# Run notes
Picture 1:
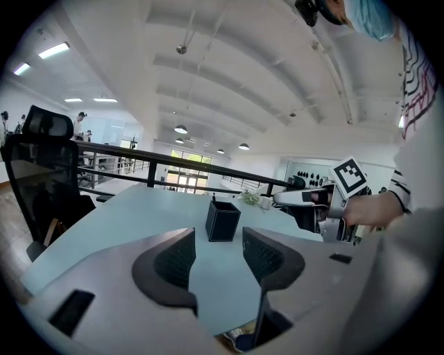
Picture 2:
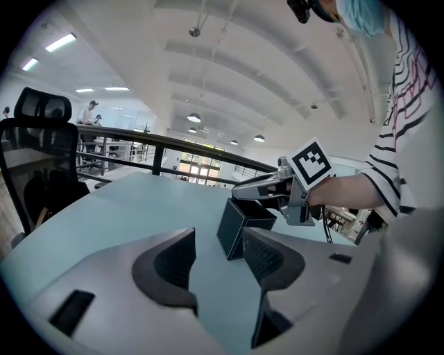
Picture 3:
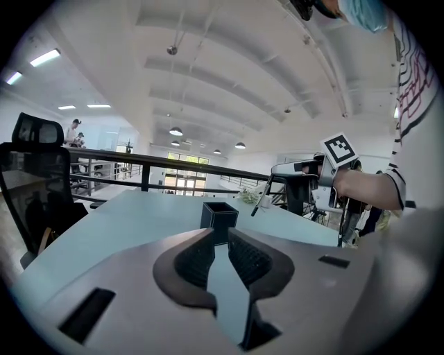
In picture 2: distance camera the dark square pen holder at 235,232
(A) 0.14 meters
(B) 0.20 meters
(B)
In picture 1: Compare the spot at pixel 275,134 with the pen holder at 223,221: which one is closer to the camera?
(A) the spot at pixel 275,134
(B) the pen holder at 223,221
(B)
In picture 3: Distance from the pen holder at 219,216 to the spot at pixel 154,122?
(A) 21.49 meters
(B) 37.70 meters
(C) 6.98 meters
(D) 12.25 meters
(C)
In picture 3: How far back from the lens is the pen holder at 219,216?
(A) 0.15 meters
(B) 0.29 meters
(B)
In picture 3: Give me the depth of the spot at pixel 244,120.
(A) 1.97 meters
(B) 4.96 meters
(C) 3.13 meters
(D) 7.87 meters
(B)
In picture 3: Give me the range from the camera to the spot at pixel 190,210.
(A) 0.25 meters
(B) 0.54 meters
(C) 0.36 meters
(B)
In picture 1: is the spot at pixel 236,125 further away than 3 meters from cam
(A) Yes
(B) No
(A)
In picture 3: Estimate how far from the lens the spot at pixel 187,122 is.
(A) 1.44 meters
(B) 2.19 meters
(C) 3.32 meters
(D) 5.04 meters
(D)
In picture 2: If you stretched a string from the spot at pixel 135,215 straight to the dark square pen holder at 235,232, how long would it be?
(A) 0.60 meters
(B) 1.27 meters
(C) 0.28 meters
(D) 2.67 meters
(C)
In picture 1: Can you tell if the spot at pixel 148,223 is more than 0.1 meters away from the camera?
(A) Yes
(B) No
(A)
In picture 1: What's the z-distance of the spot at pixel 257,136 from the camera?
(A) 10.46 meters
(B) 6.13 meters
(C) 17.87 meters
(B)
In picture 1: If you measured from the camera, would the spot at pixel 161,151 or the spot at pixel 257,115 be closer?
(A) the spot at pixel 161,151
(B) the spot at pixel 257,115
(B)
